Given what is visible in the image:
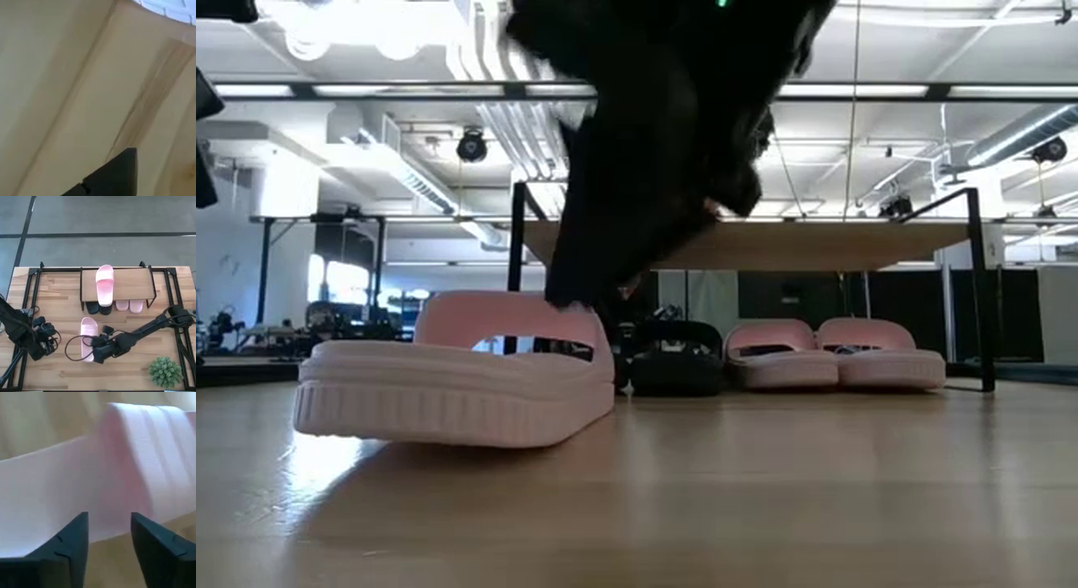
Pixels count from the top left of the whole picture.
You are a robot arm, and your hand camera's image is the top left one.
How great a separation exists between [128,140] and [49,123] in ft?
0.226

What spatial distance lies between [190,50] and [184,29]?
0.021m

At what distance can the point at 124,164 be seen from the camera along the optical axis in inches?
3.41

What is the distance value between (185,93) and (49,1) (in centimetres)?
15.4

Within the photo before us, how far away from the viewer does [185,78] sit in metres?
0.228

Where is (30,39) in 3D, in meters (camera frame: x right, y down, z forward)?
(-0.059, -0.053, 0.271)

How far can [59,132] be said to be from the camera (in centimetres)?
24.3

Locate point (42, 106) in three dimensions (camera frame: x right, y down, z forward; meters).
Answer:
(-0.045, 0.008, 0.252)

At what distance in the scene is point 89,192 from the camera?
69 mm

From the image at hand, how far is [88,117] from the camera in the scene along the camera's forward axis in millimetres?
240

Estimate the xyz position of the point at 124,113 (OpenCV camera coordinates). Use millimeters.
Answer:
(22, 13, 233)

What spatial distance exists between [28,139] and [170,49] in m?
0.143

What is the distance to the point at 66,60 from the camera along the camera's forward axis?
0.258 metres

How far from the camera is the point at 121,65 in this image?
0.244 m

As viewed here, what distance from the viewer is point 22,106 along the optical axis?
25.6 cm

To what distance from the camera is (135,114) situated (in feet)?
0.756

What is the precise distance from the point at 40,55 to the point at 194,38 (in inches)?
5.45

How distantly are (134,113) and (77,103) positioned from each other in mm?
50
